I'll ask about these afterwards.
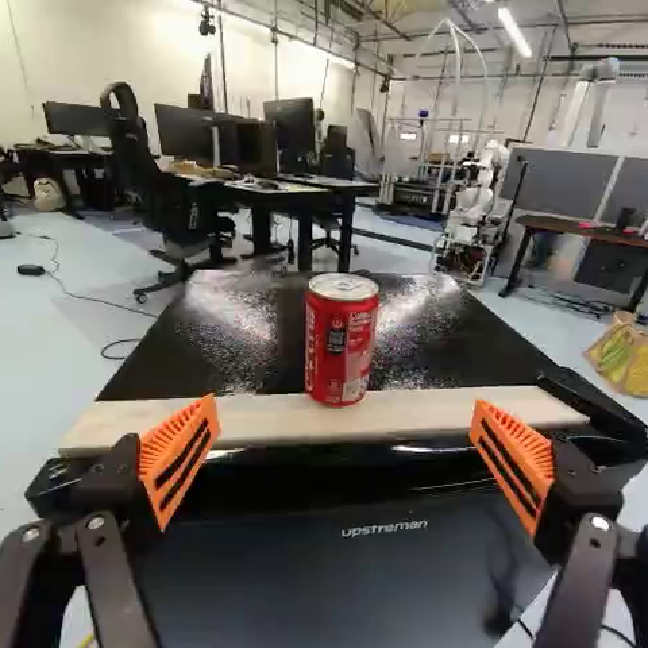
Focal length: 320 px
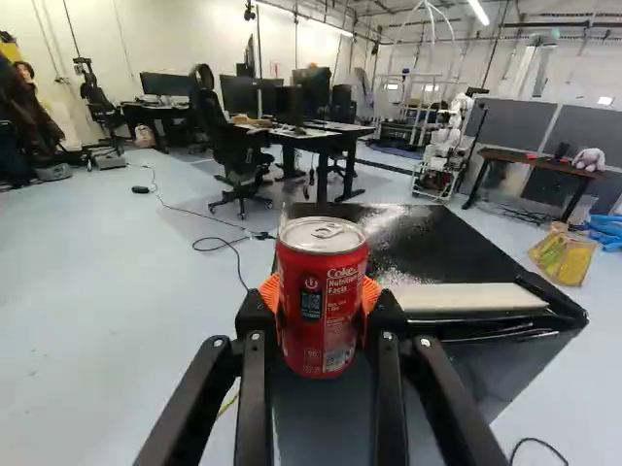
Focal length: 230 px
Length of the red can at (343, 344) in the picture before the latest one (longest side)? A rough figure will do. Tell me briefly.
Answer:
About 0.11 meters, I think.
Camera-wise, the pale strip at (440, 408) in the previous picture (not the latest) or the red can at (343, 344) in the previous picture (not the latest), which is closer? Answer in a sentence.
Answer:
It's the red can.
